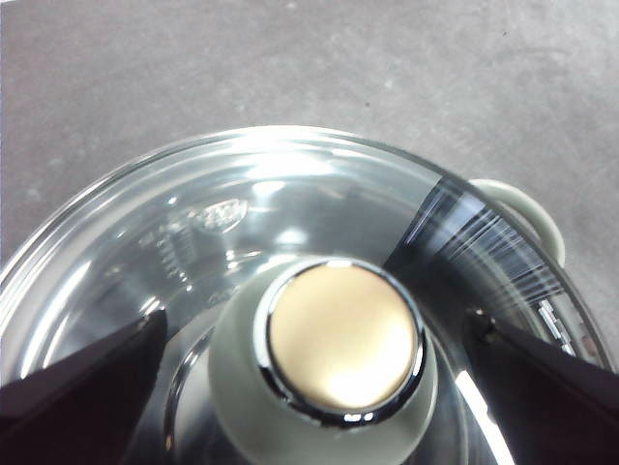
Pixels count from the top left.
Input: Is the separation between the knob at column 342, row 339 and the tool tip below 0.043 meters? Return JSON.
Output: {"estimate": true}
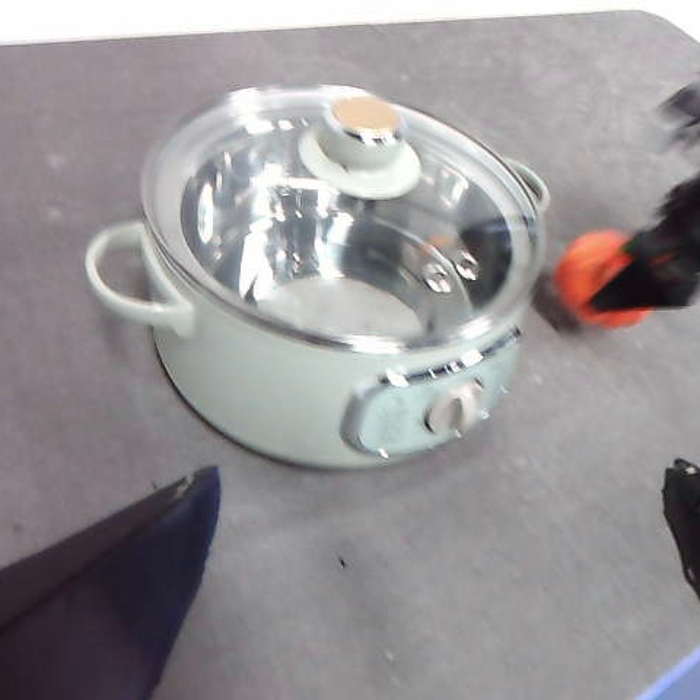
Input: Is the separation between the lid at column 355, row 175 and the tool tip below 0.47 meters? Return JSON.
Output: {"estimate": true}
